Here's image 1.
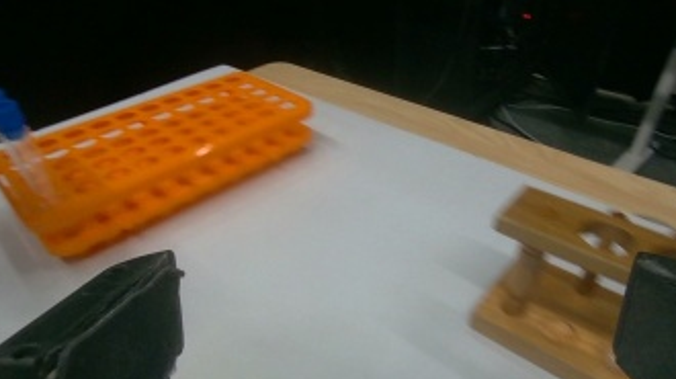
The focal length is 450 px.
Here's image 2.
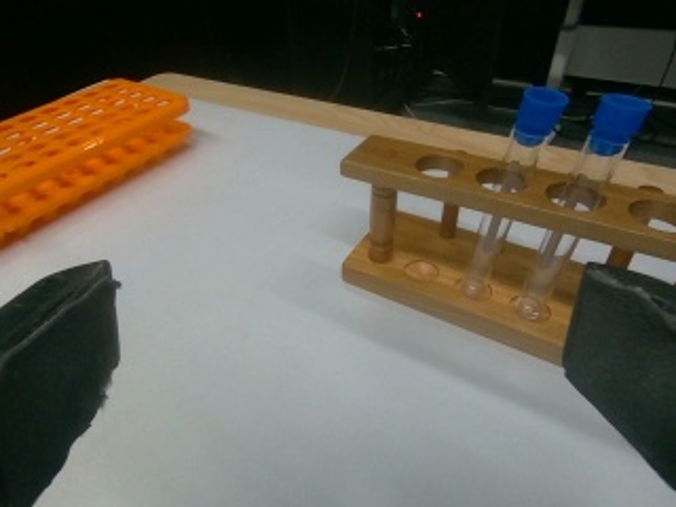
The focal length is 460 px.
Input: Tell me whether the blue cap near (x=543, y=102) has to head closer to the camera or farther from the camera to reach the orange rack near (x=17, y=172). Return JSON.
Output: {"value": "farther"}
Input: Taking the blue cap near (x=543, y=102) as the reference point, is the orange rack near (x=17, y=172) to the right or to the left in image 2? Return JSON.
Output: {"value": "left"}
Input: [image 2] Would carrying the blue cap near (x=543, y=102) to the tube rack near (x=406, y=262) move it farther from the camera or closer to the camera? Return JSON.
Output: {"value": "farther"}
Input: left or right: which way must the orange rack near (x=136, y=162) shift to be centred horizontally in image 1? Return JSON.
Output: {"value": "right"}
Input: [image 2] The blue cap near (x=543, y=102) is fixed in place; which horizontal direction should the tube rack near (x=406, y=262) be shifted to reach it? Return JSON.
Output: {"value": "right"}
